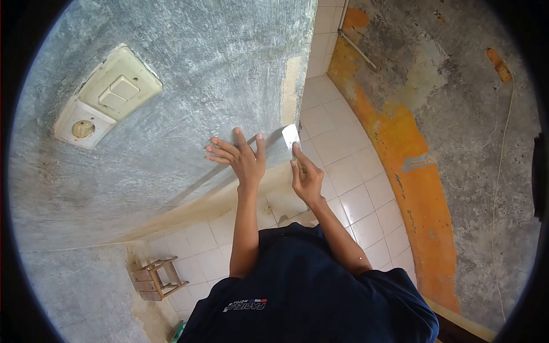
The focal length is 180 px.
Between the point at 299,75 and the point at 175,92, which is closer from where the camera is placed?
the point at 175,92

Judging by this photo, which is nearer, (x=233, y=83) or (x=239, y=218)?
(x=233, y=83)

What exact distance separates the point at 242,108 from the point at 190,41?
161 mm

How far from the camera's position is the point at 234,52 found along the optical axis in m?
0.154

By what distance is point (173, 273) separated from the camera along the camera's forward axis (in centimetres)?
133.0

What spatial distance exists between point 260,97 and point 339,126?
1656 mm

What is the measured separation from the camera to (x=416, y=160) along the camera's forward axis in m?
1.134

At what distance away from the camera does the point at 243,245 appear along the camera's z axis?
0.410 m

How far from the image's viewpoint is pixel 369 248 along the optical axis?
1.560 meters

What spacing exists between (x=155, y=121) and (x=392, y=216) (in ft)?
6.828

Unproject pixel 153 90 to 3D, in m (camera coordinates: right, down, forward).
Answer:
(-0.137, -0.096, 0.141)

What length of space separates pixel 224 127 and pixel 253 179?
0.531ft

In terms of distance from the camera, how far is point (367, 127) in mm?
1688

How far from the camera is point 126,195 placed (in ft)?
1.203

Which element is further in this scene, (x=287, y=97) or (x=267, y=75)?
(x=287, y=97)

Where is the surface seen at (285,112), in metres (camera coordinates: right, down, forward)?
(0.016, -0.131, 0.339)

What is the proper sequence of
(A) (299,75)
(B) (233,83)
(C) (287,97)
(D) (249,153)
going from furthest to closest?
(D) (249,153) > (C) (287,97) > (A) (299,75) > (B) (233,83)

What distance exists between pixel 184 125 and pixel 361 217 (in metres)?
1.746

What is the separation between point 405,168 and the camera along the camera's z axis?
1.323m

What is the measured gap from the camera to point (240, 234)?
0.421 metres

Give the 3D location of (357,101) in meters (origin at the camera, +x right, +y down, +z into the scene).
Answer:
(0.846, -0.799, 1.601)

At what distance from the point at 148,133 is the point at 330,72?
2.111m

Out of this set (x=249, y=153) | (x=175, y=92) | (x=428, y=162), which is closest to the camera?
(x=175, y=92)
